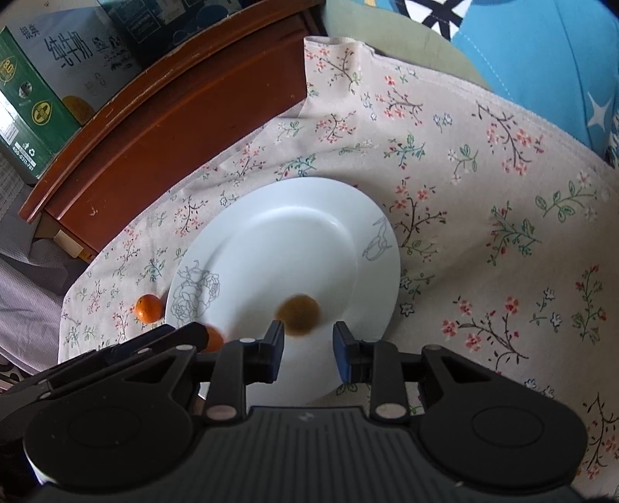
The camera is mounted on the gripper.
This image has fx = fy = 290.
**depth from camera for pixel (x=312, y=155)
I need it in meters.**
Approx. 0.285 meters

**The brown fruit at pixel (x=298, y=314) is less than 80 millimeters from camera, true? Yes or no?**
No

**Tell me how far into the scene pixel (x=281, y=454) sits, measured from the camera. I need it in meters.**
Approx. 0.045 meters

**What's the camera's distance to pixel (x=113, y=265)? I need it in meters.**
Approx. 0.354 meters

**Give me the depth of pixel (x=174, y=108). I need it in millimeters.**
Approx. 280 millimeters

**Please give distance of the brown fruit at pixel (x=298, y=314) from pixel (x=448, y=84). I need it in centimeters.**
Approx. 19.4 centimeters

